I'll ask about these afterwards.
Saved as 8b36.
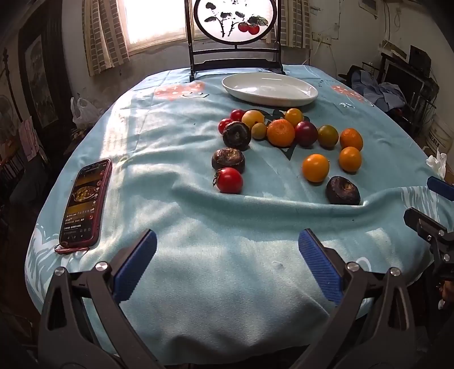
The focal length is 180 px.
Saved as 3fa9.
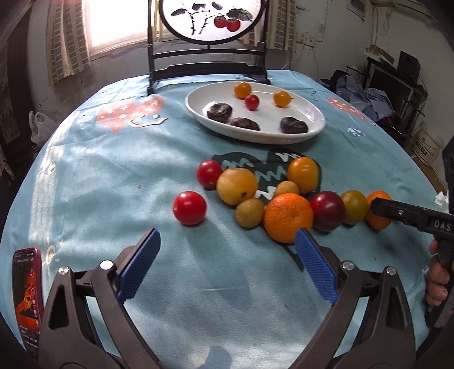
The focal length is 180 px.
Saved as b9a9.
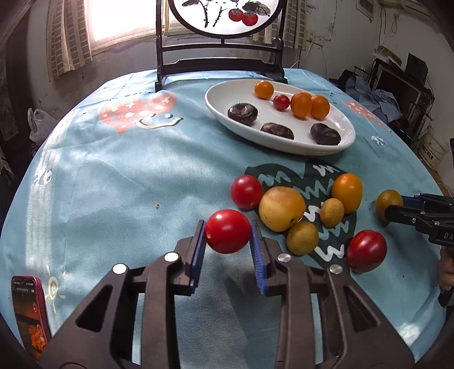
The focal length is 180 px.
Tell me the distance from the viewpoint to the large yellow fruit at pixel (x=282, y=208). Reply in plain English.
About 127 millimetres.
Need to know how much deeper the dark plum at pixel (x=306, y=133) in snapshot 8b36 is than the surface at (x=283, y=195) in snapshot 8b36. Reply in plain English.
Approximately 44 millimetres.
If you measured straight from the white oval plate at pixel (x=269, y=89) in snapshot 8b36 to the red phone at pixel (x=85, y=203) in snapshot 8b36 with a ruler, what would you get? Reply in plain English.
It's about 507 millimetres.
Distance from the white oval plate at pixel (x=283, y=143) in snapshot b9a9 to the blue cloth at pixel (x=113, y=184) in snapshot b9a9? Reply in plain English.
Around 189 millimetres, point to point.
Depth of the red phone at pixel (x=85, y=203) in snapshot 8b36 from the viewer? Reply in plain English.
It's about 191 millimetres away.
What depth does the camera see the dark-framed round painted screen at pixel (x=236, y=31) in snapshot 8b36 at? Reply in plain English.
About 476 millimetres from the camera.
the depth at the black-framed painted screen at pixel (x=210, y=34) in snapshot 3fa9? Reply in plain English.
About 373 millimetres.
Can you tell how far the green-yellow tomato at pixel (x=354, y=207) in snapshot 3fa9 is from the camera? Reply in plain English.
Maybe 144 millimetres.
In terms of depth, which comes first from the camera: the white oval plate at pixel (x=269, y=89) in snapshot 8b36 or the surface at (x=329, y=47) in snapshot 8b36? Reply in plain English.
The white oval plate at pixel (x=269, y=89) in snapshot 8b36 is closer.
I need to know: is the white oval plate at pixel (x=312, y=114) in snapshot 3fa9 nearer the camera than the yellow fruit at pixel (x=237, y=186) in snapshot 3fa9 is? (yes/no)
No.
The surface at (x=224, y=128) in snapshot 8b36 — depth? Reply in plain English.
The depth is 257 millimetres.
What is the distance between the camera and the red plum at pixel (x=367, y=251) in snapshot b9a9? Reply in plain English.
98 millimetres.
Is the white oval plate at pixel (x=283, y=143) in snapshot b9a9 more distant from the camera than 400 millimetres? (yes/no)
No.
